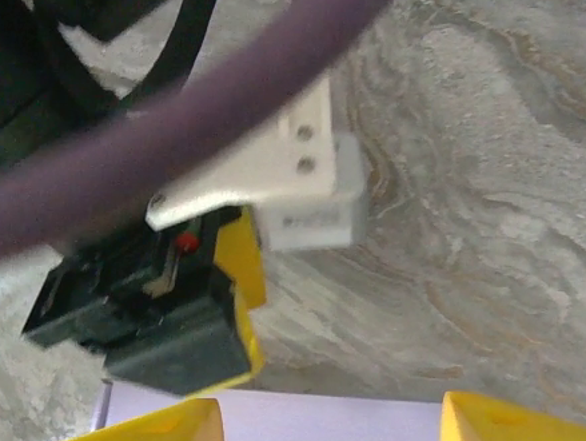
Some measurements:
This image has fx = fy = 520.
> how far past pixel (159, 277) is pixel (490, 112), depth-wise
13.6 centimeters
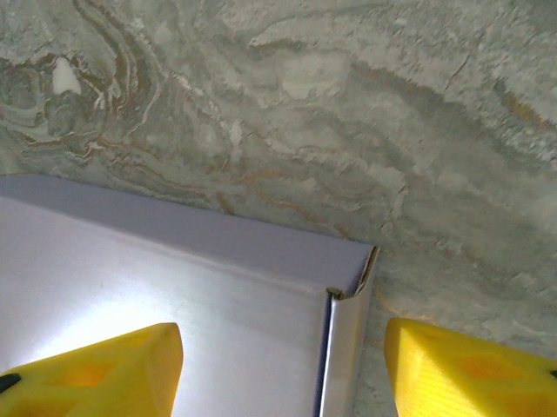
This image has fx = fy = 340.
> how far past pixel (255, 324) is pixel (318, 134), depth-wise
2.1 centimeters
